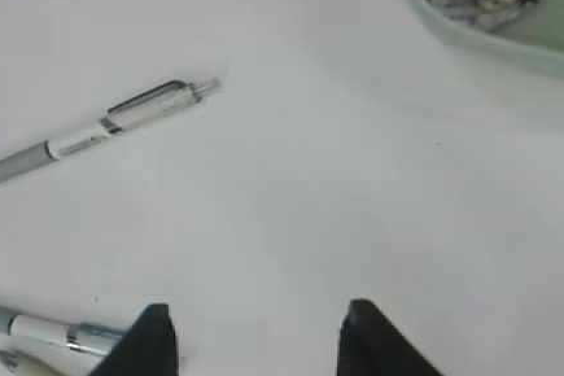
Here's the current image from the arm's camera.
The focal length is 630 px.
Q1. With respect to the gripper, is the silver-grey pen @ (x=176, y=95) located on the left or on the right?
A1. left

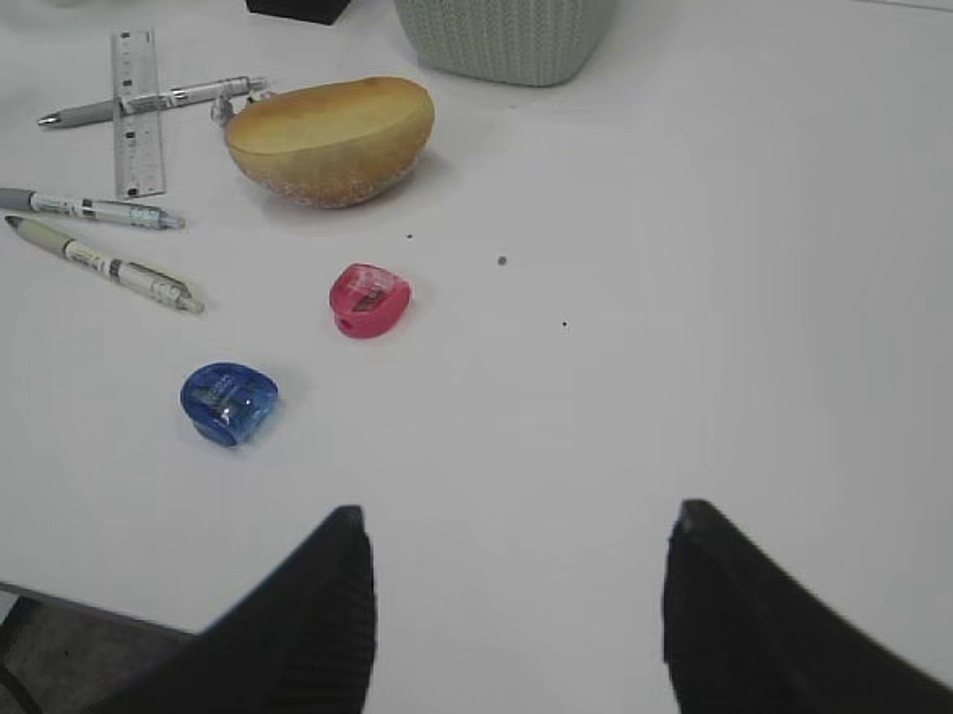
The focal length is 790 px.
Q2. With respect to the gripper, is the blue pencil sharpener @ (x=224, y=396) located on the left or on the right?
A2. left

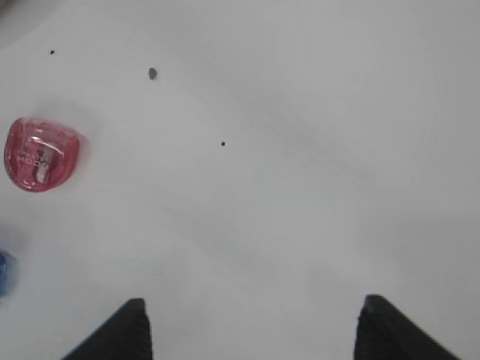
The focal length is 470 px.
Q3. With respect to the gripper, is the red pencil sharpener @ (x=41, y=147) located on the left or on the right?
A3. left

